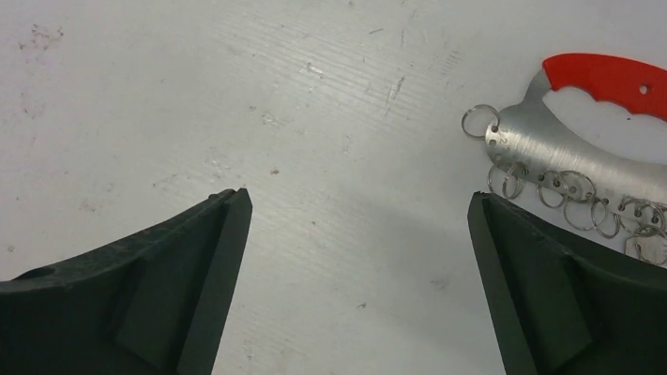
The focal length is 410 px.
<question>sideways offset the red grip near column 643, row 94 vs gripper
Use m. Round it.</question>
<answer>0.17 m right</answer>
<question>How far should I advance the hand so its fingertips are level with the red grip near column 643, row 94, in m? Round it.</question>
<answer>Approximately 0.10 m</answer>
